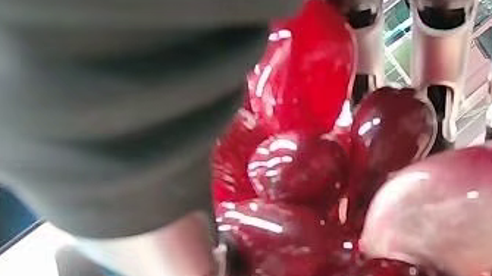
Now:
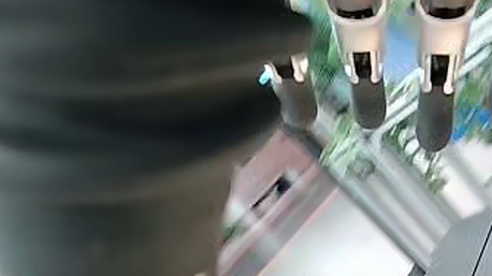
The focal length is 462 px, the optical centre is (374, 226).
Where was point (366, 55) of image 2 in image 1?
moved
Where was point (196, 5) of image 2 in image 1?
on the gripper
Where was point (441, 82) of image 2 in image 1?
moved
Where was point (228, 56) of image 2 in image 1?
on the gripper
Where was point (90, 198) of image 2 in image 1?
on the gripper
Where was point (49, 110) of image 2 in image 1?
on the gripper
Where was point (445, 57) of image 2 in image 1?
moved
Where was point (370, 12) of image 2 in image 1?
moved
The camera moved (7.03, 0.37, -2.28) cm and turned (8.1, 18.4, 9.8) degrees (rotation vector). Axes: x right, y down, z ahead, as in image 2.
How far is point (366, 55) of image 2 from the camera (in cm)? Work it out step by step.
Match in image 1: it moved, so can't triangulate
Depth by eye ≈ 15.9 cm
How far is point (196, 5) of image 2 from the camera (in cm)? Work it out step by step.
Match in image 1: it moves with the camera, so can't triangulate
Depth by eye ≈ 5.2 cm
